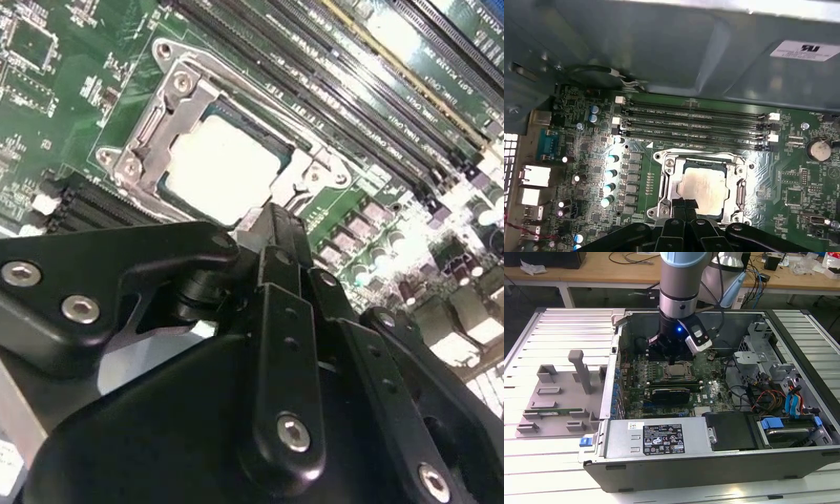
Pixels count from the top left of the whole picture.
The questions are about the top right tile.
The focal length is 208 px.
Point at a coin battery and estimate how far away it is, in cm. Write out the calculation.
Pixel: (818, 149)
Edges: (806, 146), (831, 152)
Size in pixels = √((831 - 806)² + (152 - 146)²) = 26 px
Actual size ≈ 2.4 cm
Distance = focal length × actual size / size in pixels = 208 × 2.4 / 26 = 19.2 cm
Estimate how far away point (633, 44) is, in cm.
12.6
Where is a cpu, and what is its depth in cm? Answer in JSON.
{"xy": [704, 188], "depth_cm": 20.0}
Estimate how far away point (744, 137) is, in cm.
21.1
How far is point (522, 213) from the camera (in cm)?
18.8
